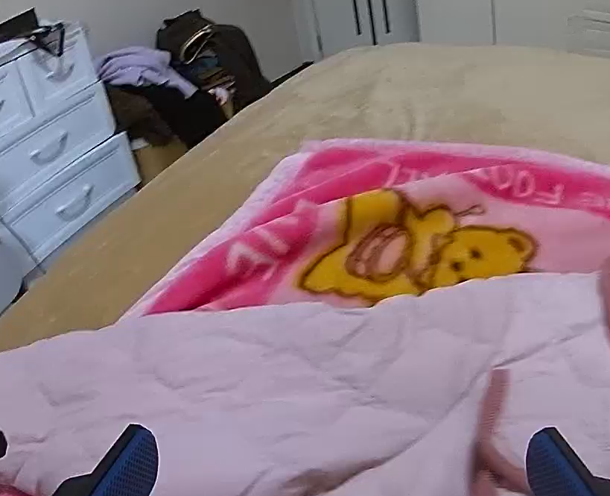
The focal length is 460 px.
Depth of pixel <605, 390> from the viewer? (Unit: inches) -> 8.9 in
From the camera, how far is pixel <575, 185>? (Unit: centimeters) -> 48.3 cm
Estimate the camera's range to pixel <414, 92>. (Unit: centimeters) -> 92.8 cm
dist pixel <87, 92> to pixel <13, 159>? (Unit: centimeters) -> 33.3 cm
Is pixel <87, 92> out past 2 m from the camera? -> no
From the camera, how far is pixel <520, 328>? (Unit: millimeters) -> 297 mm
